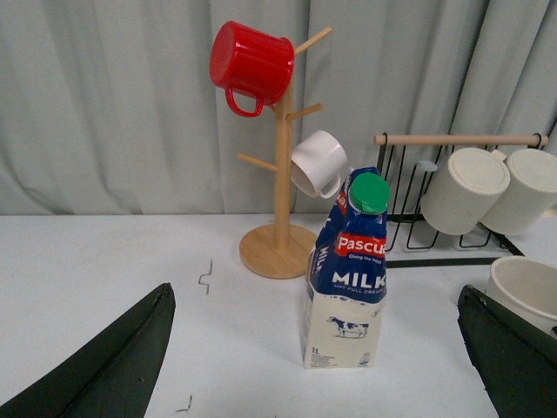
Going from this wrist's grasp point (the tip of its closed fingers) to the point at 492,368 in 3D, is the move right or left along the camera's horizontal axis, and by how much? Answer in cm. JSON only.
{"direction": "right", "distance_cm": 4.5}

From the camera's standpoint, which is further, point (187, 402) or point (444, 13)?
point (444, 13)

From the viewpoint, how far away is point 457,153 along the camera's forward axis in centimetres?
43.3

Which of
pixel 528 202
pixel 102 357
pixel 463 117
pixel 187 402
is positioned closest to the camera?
pixel 102 357

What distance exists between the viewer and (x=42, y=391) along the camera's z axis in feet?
0.202

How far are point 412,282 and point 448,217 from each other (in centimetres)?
10.0

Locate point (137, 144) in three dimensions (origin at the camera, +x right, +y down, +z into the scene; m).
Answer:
(-0.208, -0.104, 0.513)

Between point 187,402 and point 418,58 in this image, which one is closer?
point 187,402

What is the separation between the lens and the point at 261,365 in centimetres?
36.4

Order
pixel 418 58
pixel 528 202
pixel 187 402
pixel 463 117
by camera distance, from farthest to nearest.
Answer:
pixel 463 117 > pixel 418 58 > pixel 528 202 > pixel 187 402

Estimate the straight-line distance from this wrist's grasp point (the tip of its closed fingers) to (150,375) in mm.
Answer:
48

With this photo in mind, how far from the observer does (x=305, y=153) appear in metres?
0.455

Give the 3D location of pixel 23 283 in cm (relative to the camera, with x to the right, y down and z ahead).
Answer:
(-34.5, 9.3, 46.4)

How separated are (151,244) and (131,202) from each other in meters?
0.101

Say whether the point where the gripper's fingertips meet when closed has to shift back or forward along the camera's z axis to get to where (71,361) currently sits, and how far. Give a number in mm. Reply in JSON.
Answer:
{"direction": "back", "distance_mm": 33}

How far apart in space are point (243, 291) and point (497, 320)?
393mm

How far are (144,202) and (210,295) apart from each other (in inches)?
9.31

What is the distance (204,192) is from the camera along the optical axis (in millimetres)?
583

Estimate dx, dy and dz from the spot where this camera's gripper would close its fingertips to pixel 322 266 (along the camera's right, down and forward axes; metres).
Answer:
(0.028, 0.023, 0.190)

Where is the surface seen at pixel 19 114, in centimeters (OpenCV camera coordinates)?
(-37.0, -14.3, 49.1)

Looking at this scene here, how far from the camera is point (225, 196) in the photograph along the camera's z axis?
0.586 m

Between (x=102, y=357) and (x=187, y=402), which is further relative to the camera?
(x=187, y=402)

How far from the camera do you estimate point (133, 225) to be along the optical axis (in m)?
0.585

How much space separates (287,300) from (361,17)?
0.366m

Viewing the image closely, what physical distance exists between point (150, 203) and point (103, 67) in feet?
0.732

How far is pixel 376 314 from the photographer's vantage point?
304mm

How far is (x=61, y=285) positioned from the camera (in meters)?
0.463
